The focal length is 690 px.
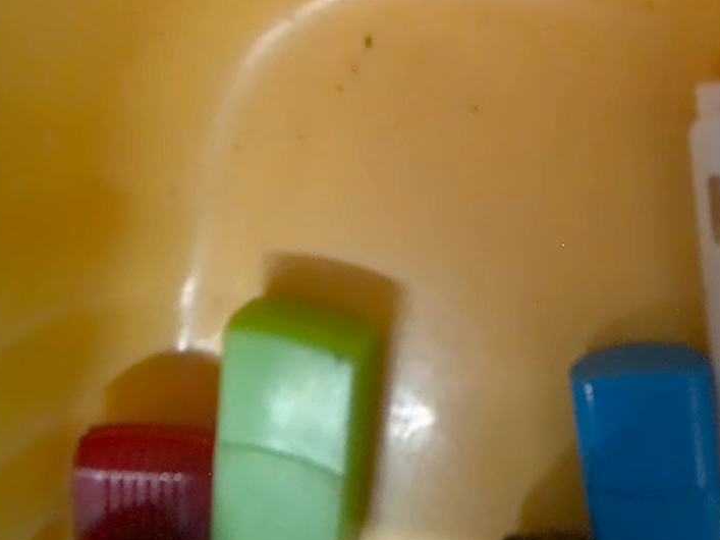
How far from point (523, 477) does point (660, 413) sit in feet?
0.08

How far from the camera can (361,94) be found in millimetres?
84

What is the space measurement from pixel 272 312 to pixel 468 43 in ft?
0.14

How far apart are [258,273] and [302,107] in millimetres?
23

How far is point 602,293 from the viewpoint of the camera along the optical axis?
0.275ft

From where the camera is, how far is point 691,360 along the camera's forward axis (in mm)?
78

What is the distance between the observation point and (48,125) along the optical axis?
87 millimetres

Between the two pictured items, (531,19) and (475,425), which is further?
(475,425)

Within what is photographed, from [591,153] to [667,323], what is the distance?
2.3cm

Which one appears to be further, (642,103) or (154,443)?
(154,443)

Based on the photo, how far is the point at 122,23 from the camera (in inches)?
3.24

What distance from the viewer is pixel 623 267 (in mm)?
82

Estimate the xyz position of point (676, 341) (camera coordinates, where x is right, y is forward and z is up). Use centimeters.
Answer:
(4.1, 8.3, -0.9)

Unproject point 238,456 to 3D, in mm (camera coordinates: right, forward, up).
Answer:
(-15, 103, -23)

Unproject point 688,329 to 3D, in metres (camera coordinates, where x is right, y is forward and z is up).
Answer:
(0.042, 0.082, -0.007)

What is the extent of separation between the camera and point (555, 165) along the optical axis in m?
0.08

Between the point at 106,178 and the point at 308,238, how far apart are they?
0.083 ft

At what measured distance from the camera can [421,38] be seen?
78 mm

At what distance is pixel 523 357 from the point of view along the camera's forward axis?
0.297 ft

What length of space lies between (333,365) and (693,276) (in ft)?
0.15

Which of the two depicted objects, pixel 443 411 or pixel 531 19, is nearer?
pixel 531 19
